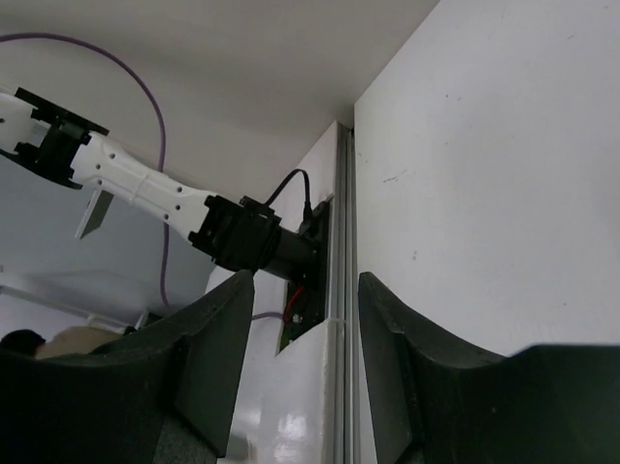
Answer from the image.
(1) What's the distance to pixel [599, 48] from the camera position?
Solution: Looks like 26.2 centimeters.
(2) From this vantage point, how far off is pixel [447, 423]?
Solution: 5.5 centimeters or so.
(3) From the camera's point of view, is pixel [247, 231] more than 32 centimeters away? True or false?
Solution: True
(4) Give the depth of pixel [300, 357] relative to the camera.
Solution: 43.9 centimeters or so.
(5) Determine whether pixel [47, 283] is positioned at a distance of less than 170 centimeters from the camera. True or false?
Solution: False
